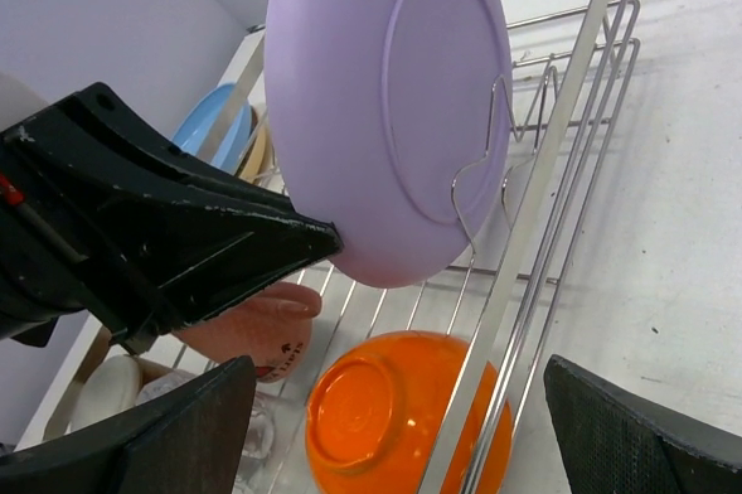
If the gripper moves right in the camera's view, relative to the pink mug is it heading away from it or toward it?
away from it

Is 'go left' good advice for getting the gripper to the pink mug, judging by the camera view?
yes

